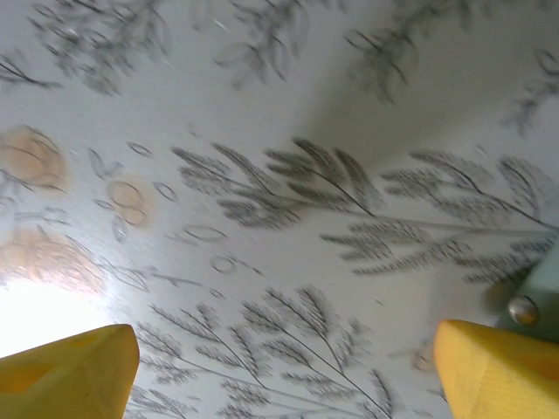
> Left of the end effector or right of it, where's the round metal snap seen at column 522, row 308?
right
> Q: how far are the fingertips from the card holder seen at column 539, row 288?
6.4 cm
